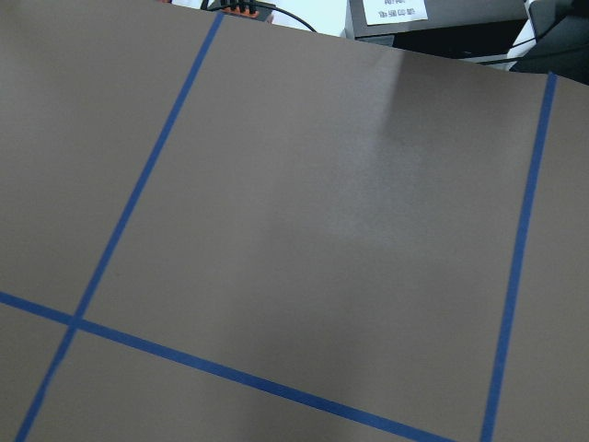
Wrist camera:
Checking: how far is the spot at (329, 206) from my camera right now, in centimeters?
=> Approximately 44.6 centimeters
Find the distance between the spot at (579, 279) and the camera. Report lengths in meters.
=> Approximately 0.408 meters
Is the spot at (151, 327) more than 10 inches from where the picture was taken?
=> Yes
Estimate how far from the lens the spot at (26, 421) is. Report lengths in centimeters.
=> Approximately 39.7 centimeters
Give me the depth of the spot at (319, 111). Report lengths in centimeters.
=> Approximately 48.2 centimeters
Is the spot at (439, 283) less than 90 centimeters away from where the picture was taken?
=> Yes
